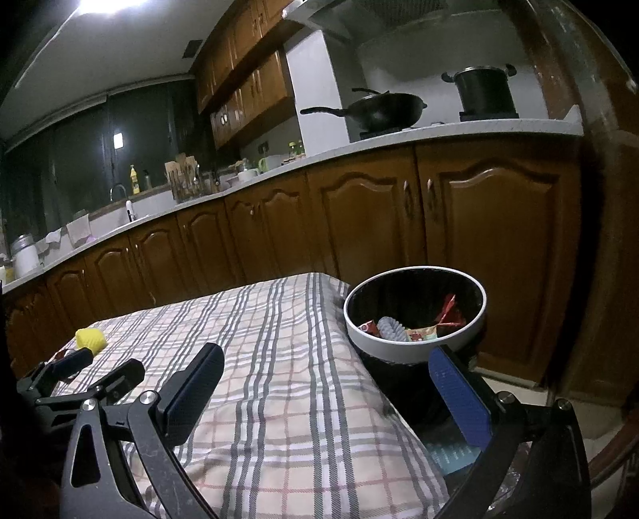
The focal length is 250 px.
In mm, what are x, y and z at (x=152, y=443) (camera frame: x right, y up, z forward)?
(-48, -46, 43)

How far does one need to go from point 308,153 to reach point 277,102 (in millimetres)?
409

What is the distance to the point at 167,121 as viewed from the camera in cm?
164.0

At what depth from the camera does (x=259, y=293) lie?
501 millimetres

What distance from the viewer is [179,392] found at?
0.069m

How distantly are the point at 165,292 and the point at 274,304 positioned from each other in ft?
4.330

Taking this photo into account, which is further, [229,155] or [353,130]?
[229,155]

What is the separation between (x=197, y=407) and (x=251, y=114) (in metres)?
1.827

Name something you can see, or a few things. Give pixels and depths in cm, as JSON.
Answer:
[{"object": "white-rimmed black bin", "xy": [415, 313], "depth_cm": 42.1}, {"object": "white ribbed cup", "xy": [391, 328], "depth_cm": 37.6}]

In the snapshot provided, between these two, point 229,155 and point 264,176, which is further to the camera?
point 229,155

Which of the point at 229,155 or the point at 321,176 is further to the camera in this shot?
the point at 229,155

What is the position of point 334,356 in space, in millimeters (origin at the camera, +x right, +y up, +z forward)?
(10, -95, 274)

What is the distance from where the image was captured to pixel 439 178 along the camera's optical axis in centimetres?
56.0

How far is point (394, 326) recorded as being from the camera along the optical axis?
0.386 meters

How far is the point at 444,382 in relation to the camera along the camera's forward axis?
88 millimetres

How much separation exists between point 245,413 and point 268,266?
125.1 centimetres

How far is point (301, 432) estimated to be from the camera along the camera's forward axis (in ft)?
0.609

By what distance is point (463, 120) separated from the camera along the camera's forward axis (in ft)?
1.905
